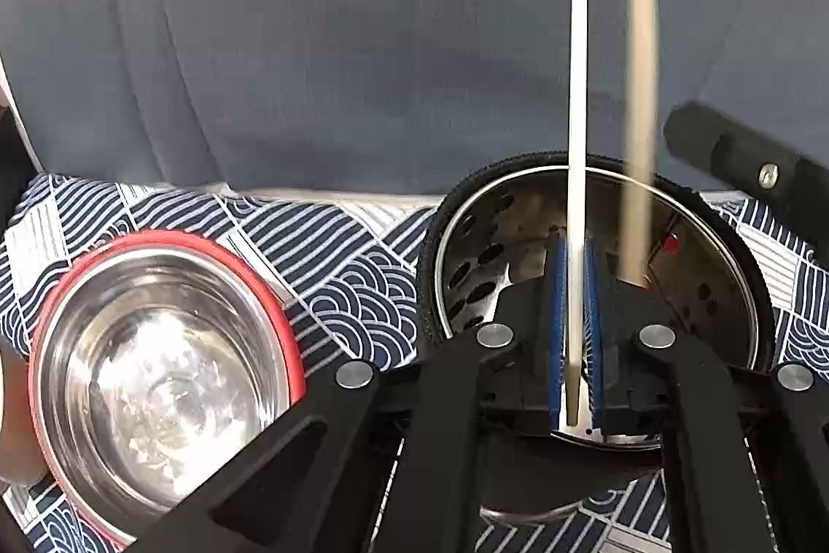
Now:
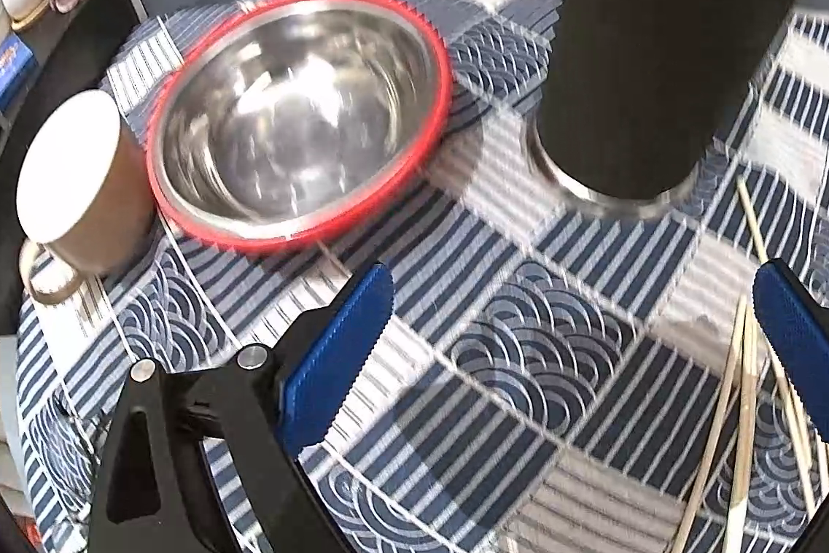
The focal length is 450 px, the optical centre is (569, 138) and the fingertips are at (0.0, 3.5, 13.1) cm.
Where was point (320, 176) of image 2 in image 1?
[192, 452]
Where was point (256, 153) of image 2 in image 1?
[131, 409]
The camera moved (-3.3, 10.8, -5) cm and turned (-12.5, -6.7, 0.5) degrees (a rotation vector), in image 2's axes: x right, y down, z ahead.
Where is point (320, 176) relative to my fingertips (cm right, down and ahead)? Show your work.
In image 1: (192, 452)
Lens distortion: too large to triangulate
Estimated depth ~ 22.4 cm
Right of the camera ~ -14.0 cm
Down from the camera ~ 2.2 cm
From the fingertips = (right, down, depth) - fingertips = (-14.0, 2.2, 22.4) - (0.0, 3.5, 13.1) = (-14.0, -1.3, 9.3) cm
Is that point where the fingertips would close? no
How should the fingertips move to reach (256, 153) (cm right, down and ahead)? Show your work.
In image 1: (131, 409)
Lens distortion: too large to triangulate
Estimated depth ~ 21.9 cm
Right of the camera ~ -18.5 cm
Down from the camera ~ 0.9 cm
From the fingertips = (right, down, depth) - fingertips = (-18.5, 0.9, 21.9) - (0.0, 3.5, 13.1) = (-18.5, -2.6, 8.8) cm
Is that point where the fingertips would close? no
